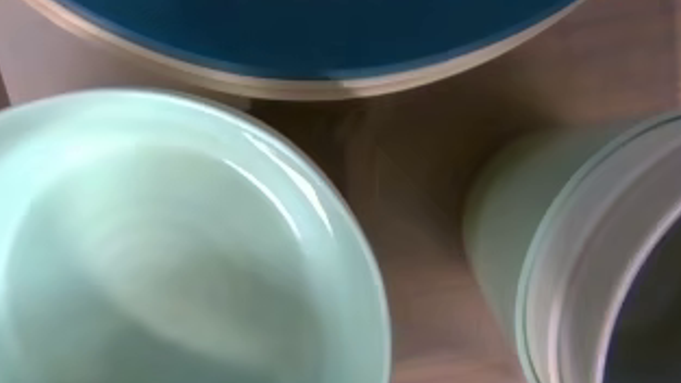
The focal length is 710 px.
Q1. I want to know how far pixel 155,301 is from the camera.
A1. In this image, the depth of pixel 155,301 is roughly 23.0 centimeters.

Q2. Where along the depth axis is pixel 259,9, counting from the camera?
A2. The camera is separated from pixel 259,9 by 18.6 centimeters.

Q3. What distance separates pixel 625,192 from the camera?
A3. The estimated depth of pixel 625,192 from the camera is 12.5 centimeters.

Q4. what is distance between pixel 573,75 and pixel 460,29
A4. Pixel 460,29 lies at a distance from pixel 573,75 of about 7.6 centimeters.

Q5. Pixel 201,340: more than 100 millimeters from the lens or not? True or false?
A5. true

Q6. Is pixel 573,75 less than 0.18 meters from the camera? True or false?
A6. false

